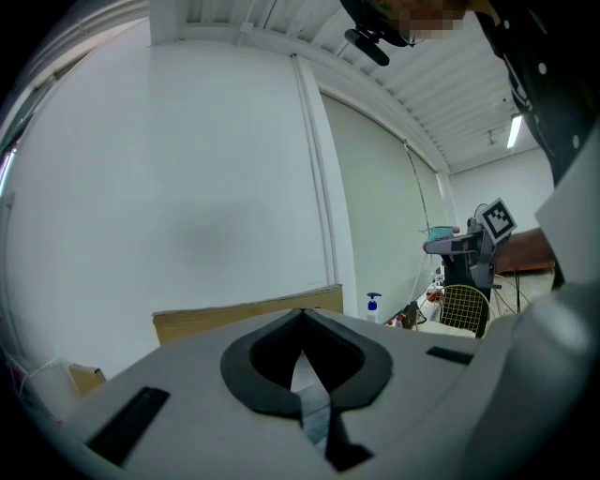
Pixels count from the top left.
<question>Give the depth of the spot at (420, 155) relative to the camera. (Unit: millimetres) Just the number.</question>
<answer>1786</answer>
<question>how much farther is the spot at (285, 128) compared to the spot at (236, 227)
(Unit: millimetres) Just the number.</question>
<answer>117</answer>
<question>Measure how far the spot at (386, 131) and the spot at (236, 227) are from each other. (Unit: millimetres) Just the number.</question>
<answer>2059</answer>
